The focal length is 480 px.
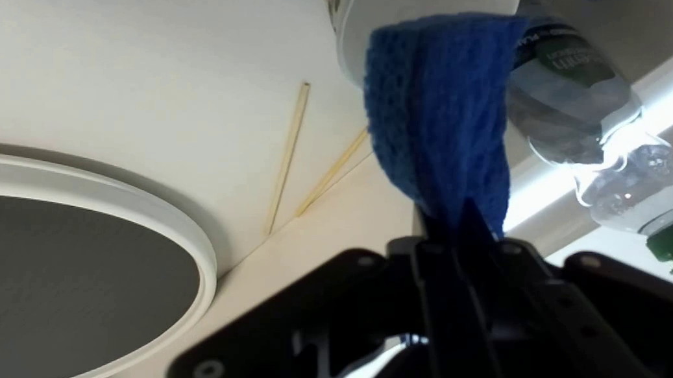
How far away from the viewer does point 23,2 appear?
260mm

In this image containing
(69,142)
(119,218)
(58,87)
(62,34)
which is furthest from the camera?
(119,218)

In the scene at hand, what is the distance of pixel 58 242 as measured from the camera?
0.394m

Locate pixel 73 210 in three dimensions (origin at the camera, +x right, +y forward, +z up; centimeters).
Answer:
(-19.6, 36.4, -1.6)

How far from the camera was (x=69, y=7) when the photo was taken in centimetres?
26.9

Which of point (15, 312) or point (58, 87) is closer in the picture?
point (58, 87)

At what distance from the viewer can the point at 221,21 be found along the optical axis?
0.304 metres

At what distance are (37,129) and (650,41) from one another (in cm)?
42.4

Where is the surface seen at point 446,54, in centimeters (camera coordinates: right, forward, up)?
(3.1, 13.2, 3.8)

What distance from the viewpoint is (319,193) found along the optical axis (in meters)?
0.501

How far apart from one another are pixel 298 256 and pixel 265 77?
0.225m

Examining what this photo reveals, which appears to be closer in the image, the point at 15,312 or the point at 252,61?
the point at 252,61

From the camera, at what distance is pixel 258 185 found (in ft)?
1.503

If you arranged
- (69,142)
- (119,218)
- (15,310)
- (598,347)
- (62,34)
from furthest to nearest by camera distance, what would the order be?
(15,310), (119,218), (69,142), (62,34), (598,347)

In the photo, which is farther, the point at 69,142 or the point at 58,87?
the point at 69,142

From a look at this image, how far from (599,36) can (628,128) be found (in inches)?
4.22

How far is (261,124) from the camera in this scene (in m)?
0.391

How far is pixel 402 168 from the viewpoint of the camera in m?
0.148

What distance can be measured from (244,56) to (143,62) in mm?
65

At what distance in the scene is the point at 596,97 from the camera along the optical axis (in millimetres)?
279

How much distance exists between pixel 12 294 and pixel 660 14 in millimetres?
566

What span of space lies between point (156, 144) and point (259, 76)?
0.099m

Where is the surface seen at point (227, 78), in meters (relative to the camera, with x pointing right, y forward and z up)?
(-0.078, 0.343, 0.079)
